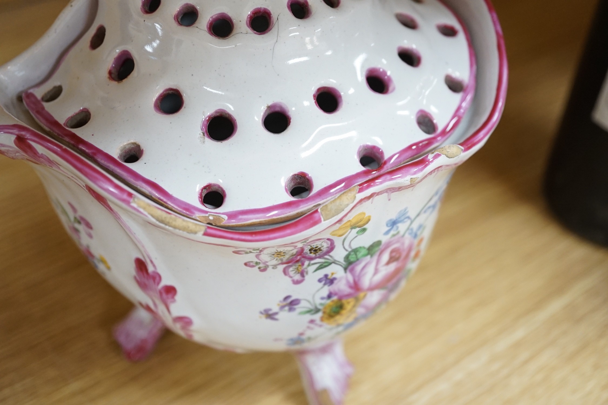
For a two-finger grasp, how wide is the pink painted foot at (138, 334)? Report lengths in centimeters. Number only. 2.3
Need depth of the pink painted foot at (138, 334) from the camera. Report lengths in centimeters. Number only. 45.8
